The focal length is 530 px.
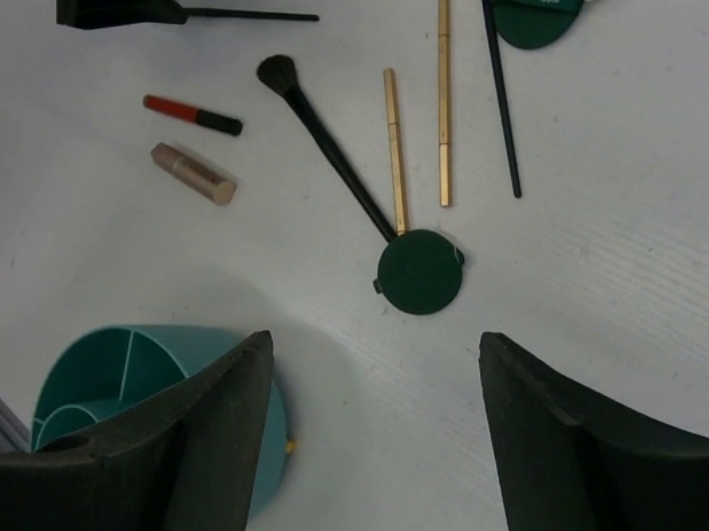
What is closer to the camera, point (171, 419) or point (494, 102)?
point (171, 419)

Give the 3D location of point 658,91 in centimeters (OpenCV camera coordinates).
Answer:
(16.9, -9.7, 28.1)

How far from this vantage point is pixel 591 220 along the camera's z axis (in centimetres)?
29.1

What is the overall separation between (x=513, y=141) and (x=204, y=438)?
0.27 m

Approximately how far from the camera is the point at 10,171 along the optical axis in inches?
21.41

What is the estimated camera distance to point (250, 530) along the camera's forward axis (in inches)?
14.75

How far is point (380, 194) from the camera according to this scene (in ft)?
1.16

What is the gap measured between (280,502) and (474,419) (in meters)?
0.15

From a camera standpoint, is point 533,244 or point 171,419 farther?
point 533,244

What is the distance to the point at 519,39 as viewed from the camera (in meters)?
0.32

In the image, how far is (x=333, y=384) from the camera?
356mm

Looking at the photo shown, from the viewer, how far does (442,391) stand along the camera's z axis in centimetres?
32.2

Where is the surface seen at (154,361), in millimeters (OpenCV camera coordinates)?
(-126, 61, 337)

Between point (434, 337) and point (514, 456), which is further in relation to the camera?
point (434, 337)

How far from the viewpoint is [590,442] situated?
0.07 m

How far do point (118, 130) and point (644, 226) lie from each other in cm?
43.0

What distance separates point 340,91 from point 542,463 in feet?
1.08

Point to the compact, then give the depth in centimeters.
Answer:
(419,270), 32.6 centimeters
